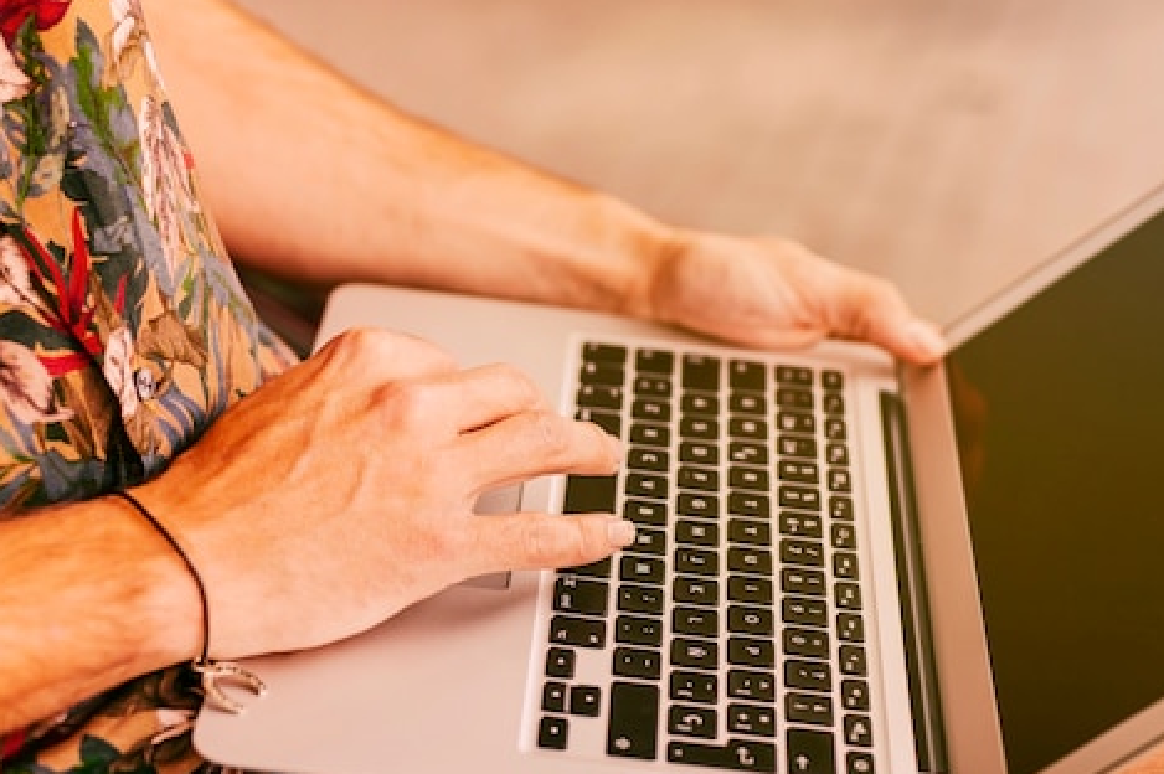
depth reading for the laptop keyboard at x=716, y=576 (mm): 763
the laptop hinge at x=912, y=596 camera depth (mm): 777
